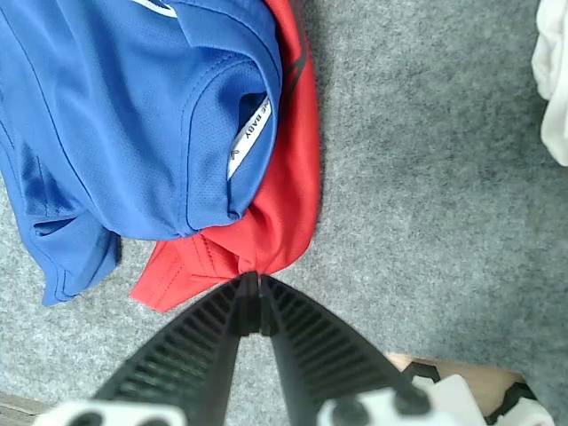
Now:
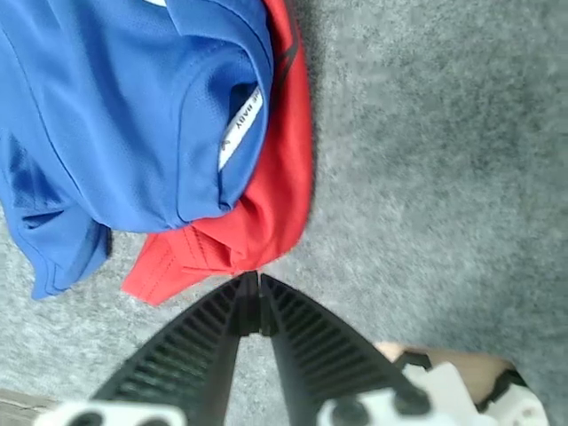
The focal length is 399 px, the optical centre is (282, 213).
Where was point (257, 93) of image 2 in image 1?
[266, 103]
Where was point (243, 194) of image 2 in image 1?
[252, 203]
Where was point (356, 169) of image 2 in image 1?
[363, 178]
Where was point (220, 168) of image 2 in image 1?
[229, 177]
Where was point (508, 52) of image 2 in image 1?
[516, 64]
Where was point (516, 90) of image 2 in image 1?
[523, 102]
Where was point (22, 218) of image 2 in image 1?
[34, 225]
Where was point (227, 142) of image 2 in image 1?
[236, 152]
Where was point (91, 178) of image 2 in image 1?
[103, 186]
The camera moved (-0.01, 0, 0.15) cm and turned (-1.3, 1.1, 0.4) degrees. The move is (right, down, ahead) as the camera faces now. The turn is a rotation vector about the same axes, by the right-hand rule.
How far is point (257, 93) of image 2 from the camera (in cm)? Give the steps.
In image 1: (266, 103)
Lens distortion: small
Corrected for the turn = (266, 103) rotated by (1.3, -1.1, -0.4) degrees = (257, 93)
Shift in x = 257 - 257 = 0 px, too small to triangulate
Estimated depth ≈ 18.4 cm
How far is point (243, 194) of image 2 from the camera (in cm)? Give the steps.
In image 1: (252, 203)
Lens distortion: small
Corrected for the turn = (252, 203) rotated by (1.3, -1.1, -0.4) degrees = (244, 194)
Shift in x = 244 - 243 = 1 px, too small to triangulate
Estimated depth ≈ 19.1 cm
